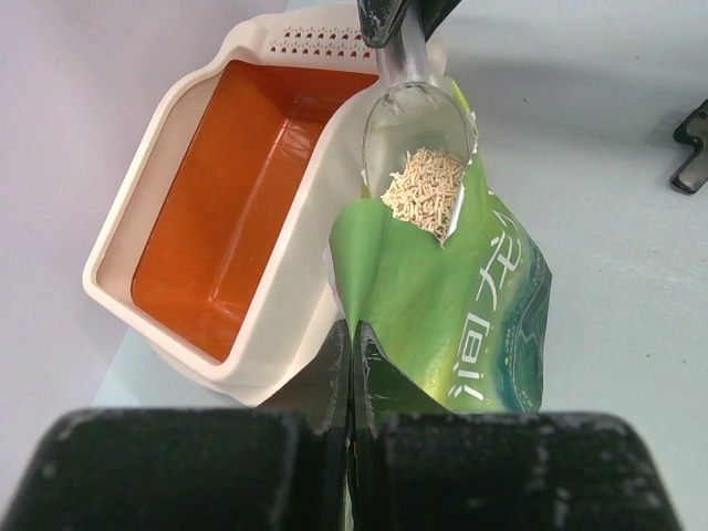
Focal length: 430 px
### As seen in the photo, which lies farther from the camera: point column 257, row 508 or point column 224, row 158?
point column 224, row 158

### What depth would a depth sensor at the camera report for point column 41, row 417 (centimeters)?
59.1

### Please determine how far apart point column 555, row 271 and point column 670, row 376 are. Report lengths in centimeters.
11.7

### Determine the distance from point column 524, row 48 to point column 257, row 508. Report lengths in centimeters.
52.1

